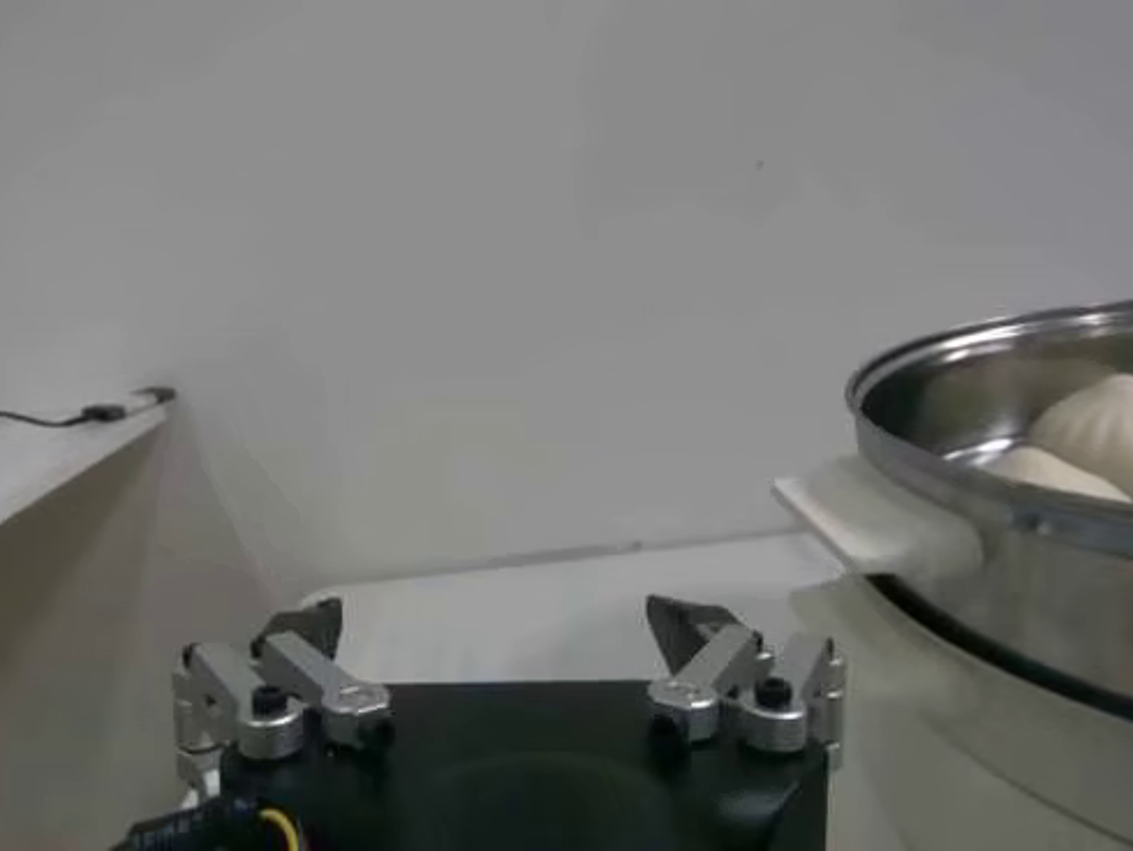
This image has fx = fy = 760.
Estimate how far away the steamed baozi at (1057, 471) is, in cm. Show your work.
Real size ≈ 4.7 cm
Endpoints: (1000, 457), (1116, 487)
Apparent size = √((1116 - 1000)² + (487 - 457)²) = 120 px
Depth = focal length × real size / apparent size = 760 × 4.7 / 120 = 29.8 cm
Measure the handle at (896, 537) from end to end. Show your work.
Real size ≈ 7.8 cm
Endpoints: (793, 476), (957, 573)
Apparent size = √((957 - 793)² + (573 - 476)²) = 191 px
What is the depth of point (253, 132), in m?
0.652
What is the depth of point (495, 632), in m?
0.619
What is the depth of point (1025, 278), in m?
0.604
